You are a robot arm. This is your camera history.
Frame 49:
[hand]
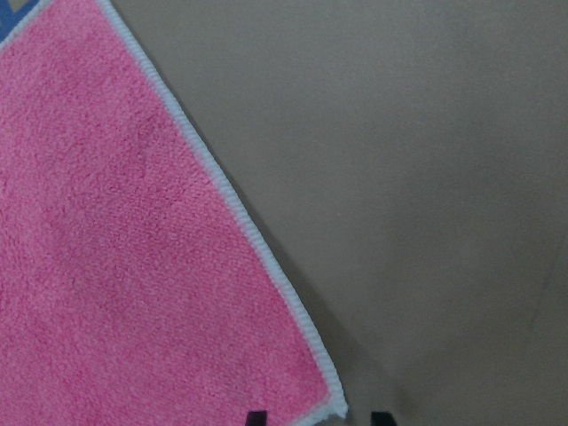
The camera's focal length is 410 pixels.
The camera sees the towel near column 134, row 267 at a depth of 18.3 cm.
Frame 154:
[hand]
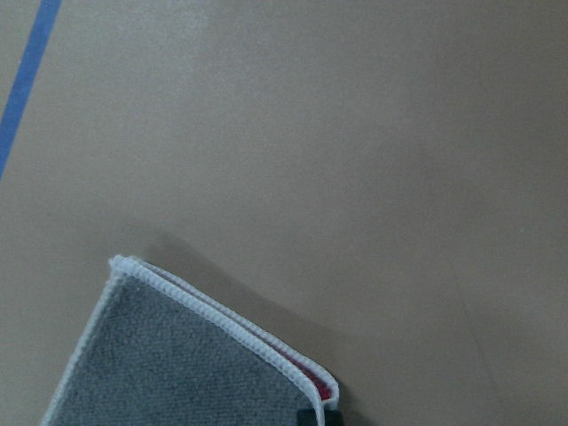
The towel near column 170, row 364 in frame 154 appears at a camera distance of 17.4 cm.
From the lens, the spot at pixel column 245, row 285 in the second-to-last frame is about 16.9 cm away.
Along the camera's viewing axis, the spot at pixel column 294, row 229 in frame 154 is 16.6 cm out.
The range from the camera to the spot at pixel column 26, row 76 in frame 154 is 18.9 cm.
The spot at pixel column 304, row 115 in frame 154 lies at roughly 16.3 cm from the camera.
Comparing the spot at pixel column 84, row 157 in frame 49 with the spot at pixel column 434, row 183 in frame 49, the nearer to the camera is the spot at pixel column 434, row 183 in frame 49.
